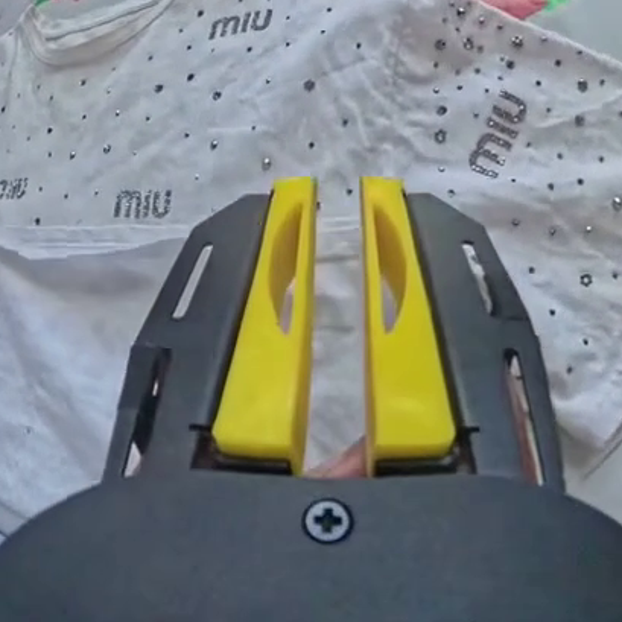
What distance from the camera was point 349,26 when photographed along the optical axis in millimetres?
193

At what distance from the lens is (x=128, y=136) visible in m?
0.255

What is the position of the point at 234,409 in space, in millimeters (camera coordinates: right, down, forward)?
(-12, 17, 70)

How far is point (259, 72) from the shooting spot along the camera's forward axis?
0.735 ft

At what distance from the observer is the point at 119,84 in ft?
0.852

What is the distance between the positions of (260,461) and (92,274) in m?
0.239

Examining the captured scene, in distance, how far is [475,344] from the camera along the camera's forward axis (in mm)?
76

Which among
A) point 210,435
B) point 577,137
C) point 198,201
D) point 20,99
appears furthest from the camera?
point 20,99

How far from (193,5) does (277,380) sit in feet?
0.951

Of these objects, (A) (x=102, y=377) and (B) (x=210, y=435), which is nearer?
(B) (x=210, y=435)

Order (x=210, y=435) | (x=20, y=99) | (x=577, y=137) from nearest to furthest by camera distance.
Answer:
1. (x=210, y=435)
2. (x=577, y=137)
3. (x=20, y=99)

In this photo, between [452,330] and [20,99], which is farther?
[20,99]

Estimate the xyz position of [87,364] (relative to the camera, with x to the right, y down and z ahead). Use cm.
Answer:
(-14.3, 4.0, 25.9)

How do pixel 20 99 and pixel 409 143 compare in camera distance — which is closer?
pixel 409 143

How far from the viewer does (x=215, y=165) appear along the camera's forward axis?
23.2cm

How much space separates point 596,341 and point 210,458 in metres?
0.180

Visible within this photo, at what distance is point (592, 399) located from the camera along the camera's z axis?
17.5 cm

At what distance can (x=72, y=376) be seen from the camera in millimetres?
263

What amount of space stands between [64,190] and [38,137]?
68mm

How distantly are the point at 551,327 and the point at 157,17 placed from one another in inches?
12.85

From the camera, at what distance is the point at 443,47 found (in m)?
0.186

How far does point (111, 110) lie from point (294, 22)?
0.481 feet

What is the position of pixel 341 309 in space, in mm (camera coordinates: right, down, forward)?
(15, -1, 210)
